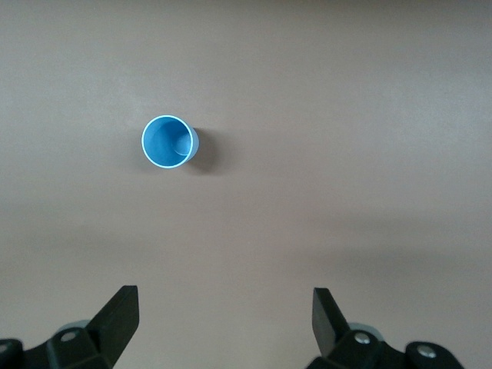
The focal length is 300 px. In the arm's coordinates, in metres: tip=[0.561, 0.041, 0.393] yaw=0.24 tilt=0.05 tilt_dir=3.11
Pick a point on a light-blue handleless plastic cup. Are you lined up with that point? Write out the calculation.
Light-blue handleless plastic cup: pixel (170, 141)
Spot straight below the gripper: (250, 196)
Gap right in the picture ≈ -0.144 m
Gap up in the picture ≈ 0.101 m
Picture right, in the arm's axes = (cos(yaw), sin(yaw)) = (cos(0.24), sin(0.24)) = (0.971, 0.238)
Picture up, in the arm's axes = (-sin(yaw), cos(yaw)) = (-0.238, 0.971)
Move = gap right × picture right + gap up × picture up = -0.144 × (0.971, 0.238) + 0.101 × (-0.238, 0.971) = (-0.164, 0.064) m
Goal = tip + move = (0.561, 0.041) + (-0.164, 0.064) = (0.397, 0.105) m
Length of the move = √((-0.164)² + 0.064²) = 0.176 m
Lined up (within 0.02 m)? 0.176 ≥ 0.02, so no
